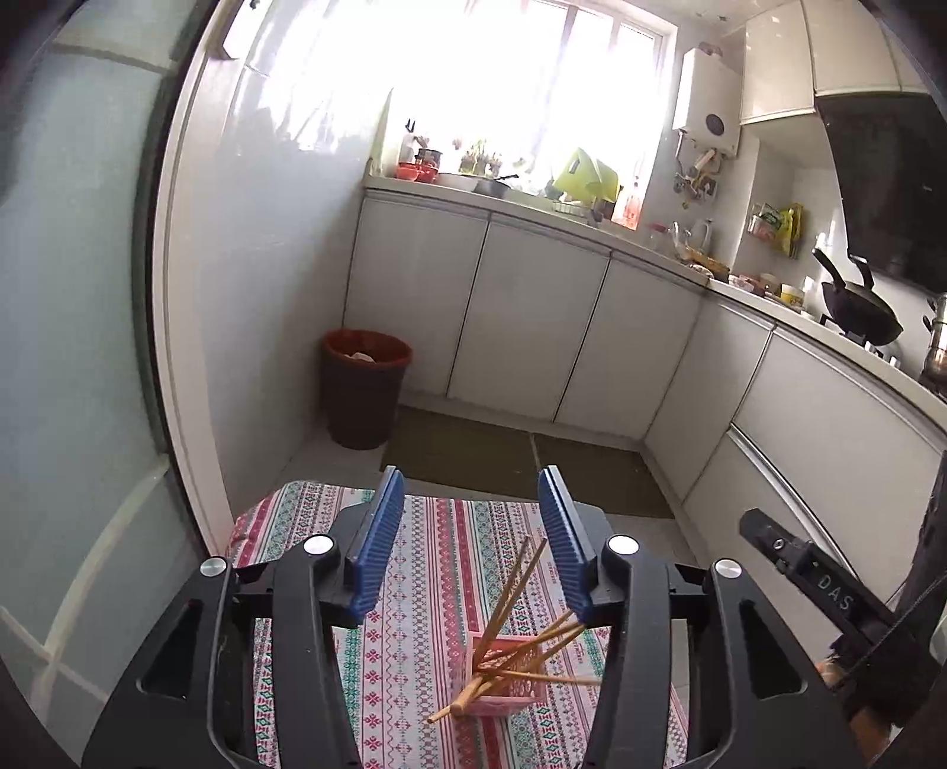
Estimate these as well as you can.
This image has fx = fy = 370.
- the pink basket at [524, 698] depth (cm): 24
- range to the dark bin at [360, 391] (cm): 96
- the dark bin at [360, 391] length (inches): 14
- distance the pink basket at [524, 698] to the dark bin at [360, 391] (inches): 34
